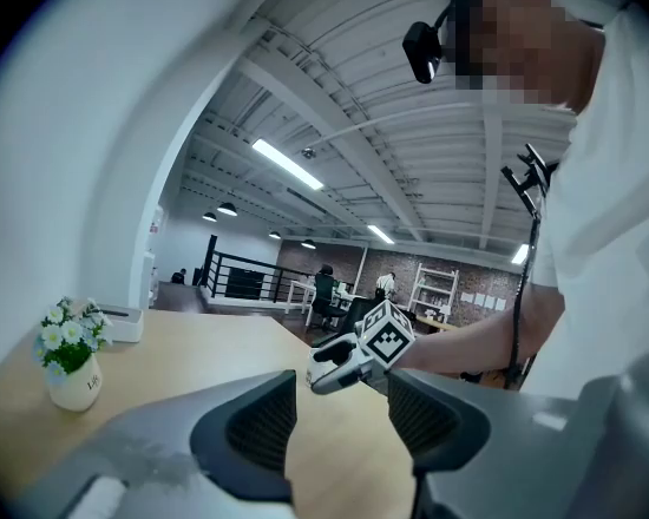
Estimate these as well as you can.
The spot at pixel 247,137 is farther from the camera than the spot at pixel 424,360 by 247 centimetres.
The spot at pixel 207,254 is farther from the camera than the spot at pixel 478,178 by 178 centimetres.
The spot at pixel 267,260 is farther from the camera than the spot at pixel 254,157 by 234 centimetres.
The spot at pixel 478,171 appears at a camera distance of 183 centimetres.
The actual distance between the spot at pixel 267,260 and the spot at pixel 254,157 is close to 308 centimetres.
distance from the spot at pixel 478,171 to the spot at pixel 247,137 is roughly 363 centimetres
